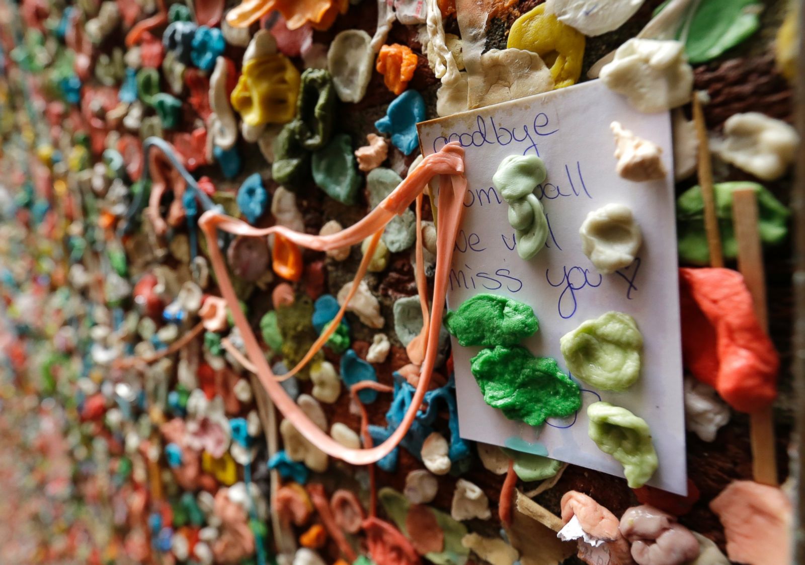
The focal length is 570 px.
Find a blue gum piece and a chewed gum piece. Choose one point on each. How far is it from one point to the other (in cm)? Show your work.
Blue gum piece: at (403, 120), depth ≈ 21.2 cm
Chewed gum piece: at (491, 321), depth ≈ 18.9 cm
Offset across the image ≈ 7.9 cm
Depth offset = 21.2 − 18.9 = 2.3 cm
Total distance = √(offset across the image² + depth offset²) = √(7.9² + 2.3²) = 8.2 cm
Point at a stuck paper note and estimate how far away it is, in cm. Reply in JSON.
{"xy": [567, 264], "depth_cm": 17.6}
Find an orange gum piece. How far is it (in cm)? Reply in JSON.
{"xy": [341, 239], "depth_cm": 21.6}
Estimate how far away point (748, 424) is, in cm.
15.4
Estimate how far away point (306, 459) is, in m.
0.287
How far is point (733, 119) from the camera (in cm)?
14.3
